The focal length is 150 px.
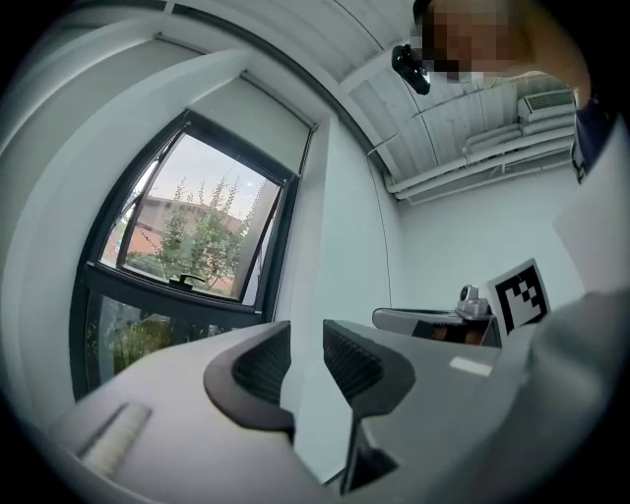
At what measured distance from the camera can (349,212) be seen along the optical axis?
2.553ft

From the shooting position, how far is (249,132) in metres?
0.666

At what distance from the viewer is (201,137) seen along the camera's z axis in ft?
1.823

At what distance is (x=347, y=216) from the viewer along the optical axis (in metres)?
0.753

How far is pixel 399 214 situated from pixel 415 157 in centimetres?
80.6

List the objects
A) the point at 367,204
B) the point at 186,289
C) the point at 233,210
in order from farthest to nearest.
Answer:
the point at 367,204, the point at 233,210, the point at 186,289

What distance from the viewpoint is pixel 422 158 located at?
145.0 cm

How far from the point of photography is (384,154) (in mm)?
1361

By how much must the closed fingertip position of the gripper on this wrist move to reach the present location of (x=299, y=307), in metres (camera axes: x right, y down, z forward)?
(-0.048, 0.156, 0.406)

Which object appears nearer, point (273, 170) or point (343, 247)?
point (343, 247)

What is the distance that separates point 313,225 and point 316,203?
0.122 m

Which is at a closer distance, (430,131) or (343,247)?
(343,247)

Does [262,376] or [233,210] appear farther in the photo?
[233,210]

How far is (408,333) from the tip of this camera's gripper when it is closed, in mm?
101

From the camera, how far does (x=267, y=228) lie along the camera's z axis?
2.763 feet

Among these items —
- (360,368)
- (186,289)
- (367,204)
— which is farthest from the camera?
(367,204)

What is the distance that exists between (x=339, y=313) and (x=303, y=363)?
0.225 metres

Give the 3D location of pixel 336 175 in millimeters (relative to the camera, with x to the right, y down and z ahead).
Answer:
(139, -407, 762)

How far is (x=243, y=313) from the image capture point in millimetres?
565

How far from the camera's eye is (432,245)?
4.889ft

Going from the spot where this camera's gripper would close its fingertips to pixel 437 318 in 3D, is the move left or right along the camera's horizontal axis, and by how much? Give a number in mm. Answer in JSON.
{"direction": "right", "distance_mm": 112}

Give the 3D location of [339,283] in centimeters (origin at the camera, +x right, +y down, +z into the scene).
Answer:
(11.3, 13.4, 58.2)

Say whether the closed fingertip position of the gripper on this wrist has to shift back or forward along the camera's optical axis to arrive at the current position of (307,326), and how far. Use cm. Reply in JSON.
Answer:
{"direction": "forward", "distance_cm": 34.7}

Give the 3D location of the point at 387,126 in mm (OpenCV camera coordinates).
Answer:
(816, -1318, 1214)

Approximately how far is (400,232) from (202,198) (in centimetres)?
201.1

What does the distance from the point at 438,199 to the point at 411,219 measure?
455 millimetres

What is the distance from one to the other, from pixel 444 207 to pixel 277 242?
6.793ft
